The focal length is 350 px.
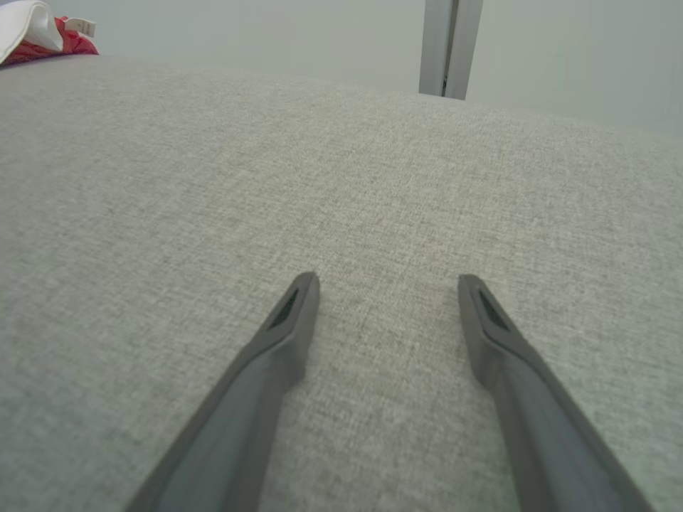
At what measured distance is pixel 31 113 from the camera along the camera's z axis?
234 mm

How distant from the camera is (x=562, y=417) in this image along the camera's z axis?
58 mm

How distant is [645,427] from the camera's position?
0.074 m

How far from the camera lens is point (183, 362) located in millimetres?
97

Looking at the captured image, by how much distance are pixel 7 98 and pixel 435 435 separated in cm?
35.6

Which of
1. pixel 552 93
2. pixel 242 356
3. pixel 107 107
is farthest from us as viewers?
pixel 552 93

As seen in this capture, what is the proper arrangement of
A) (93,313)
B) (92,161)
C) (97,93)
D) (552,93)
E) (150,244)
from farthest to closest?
(552,93) → (97,93) → (92,161) → (150,244) → (93,313)

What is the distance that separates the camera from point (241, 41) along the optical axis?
0.621 meters

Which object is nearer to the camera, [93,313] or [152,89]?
[93,313]

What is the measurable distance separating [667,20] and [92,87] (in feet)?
1.993

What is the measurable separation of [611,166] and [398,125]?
4.45 inches

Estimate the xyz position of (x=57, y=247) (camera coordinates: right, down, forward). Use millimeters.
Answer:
(-103, -3, 134)

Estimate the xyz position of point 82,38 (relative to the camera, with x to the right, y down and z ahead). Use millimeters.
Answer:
(-297, -250, 415)

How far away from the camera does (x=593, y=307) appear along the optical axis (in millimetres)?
99

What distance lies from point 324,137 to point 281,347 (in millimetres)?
136

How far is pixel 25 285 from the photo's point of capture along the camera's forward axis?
12.1cm

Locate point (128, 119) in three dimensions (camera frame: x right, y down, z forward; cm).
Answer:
(-12.5, -8.1, 21.5)

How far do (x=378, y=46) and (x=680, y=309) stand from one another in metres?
0.556

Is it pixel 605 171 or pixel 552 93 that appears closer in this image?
pixel 605 171

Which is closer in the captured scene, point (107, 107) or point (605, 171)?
point (605, 171)

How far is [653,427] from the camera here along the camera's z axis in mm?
75

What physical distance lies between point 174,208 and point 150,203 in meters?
0.012

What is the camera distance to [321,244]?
125 millimetres
